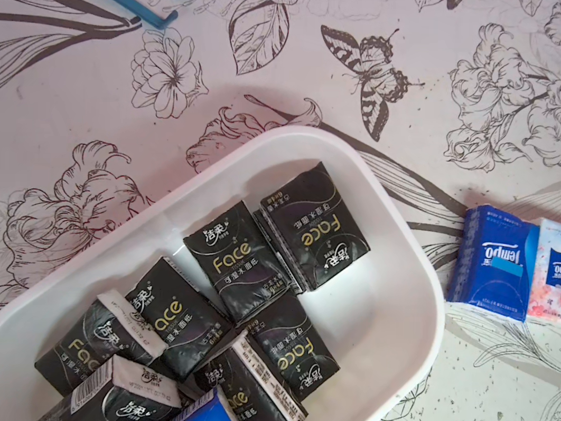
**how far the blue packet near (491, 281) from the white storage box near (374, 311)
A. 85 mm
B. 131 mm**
A. 85 mm

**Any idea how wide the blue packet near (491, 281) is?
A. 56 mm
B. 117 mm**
A. 56 mm

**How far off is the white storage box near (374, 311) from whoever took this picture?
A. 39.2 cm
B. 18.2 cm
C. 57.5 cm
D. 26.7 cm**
D. 26.7 cm

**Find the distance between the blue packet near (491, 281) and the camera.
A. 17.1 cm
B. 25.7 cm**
B. 25.7 cm

